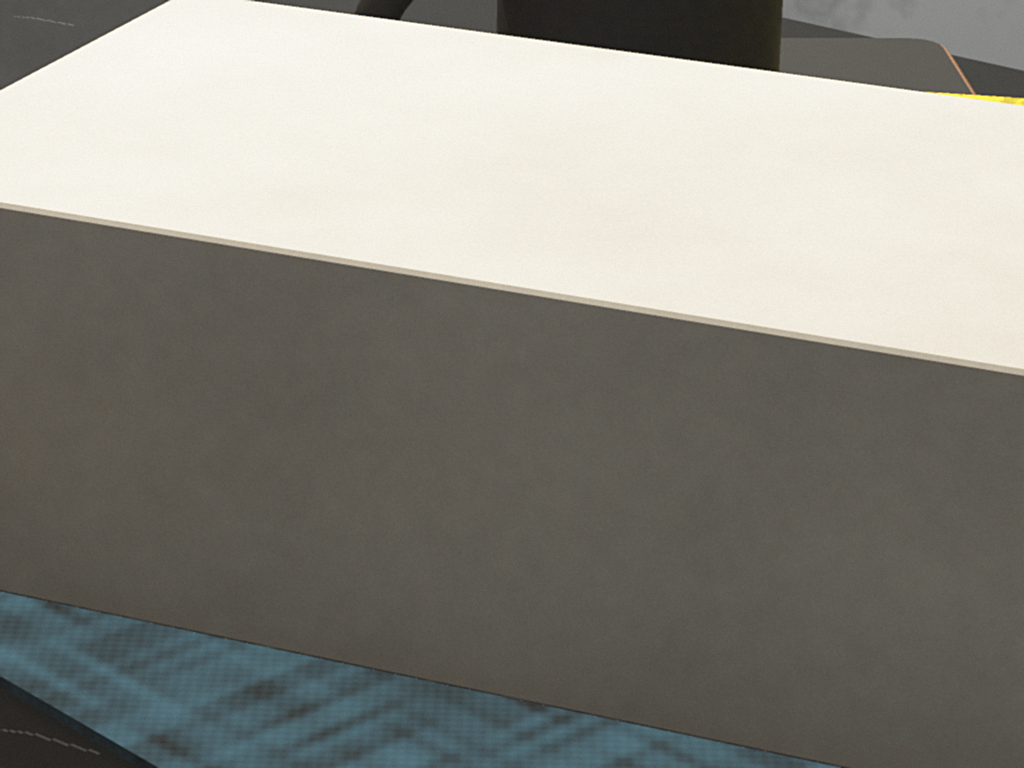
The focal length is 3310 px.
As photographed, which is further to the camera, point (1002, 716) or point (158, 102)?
point (158, 102)

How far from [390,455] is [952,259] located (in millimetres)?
103

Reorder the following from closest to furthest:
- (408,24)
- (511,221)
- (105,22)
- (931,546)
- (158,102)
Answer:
(931,546), (511,221), (158,102), (408,24), (105,22)

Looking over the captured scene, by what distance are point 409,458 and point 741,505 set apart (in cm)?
6.1

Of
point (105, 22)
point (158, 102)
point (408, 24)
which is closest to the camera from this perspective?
point (158, 102)

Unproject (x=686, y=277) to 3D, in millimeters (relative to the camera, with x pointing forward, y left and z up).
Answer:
(561, -30, 18)

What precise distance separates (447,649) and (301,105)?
0.121m

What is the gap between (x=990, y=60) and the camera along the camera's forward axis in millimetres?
1194

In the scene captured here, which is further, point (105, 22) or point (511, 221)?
point (105, 22)

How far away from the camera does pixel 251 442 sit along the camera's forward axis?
58.6cm

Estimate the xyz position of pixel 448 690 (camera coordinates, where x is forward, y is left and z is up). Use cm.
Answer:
(58.8, 1.1, -5.4)

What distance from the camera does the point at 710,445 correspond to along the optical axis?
1.810 feet

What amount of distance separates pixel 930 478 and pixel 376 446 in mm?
99

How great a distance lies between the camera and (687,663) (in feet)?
1.864

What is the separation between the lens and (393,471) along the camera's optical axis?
1.894ft

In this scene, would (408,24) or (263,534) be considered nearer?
(263,534)

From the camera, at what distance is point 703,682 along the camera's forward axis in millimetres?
568

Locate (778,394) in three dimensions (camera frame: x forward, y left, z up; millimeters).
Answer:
(543, -44, -2)

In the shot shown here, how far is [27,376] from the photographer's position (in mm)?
600

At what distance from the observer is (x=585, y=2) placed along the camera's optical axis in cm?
72.8

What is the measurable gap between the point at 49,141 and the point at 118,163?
0.019 metres

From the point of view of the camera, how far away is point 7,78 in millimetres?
925

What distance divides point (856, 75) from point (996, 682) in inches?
15.19
